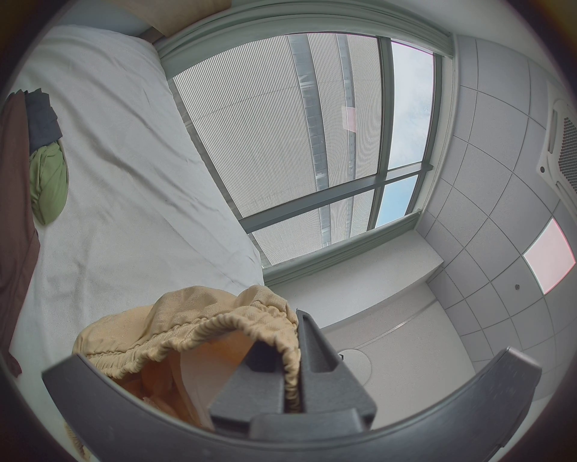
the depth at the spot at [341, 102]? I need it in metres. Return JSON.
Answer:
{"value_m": 1.0}
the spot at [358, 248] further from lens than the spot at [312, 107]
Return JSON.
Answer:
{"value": true}
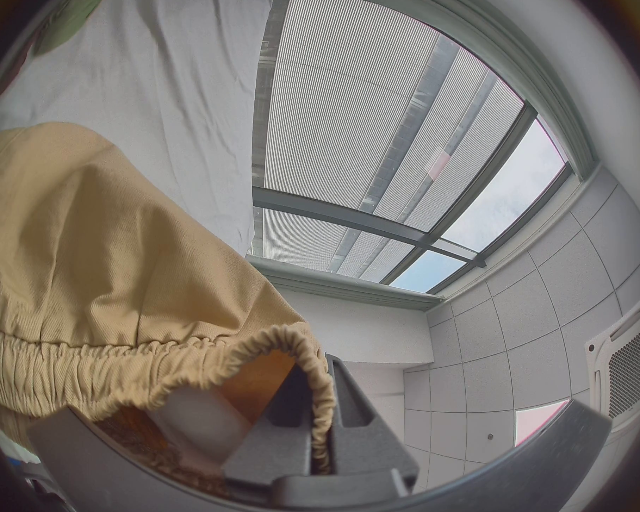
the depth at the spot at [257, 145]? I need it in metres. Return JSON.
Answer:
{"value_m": 1.1}
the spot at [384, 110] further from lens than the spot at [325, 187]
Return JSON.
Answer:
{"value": false}
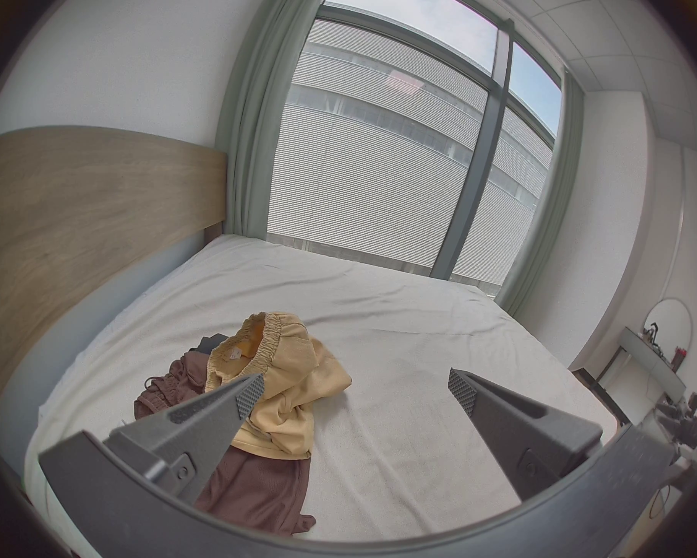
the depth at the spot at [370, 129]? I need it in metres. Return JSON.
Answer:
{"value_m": 1.1}
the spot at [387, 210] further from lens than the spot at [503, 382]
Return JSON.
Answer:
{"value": true}
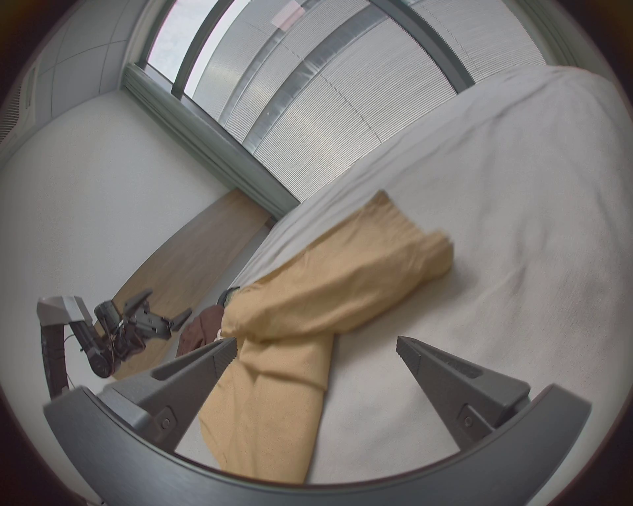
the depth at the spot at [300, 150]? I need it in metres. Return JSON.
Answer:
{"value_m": 1.1}
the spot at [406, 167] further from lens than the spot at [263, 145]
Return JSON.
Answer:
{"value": false}
